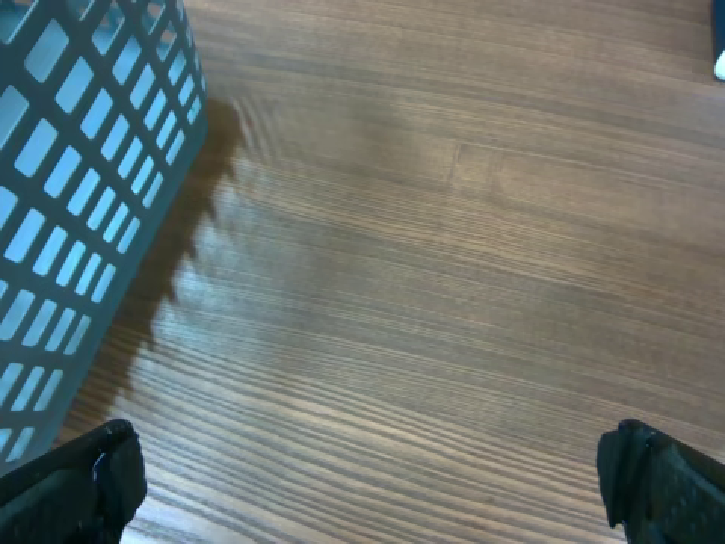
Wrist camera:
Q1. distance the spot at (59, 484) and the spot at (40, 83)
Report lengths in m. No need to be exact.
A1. 0.21

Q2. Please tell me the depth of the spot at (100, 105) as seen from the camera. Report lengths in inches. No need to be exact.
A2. 10

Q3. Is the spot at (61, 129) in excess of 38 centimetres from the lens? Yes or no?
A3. No

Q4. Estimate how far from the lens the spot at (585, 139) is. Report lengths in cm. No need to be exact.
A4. 41

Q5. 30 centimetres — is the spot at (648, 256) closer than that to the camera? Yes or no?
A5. No

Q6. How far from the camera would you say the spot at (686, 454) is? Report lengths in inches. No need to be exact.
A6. 3

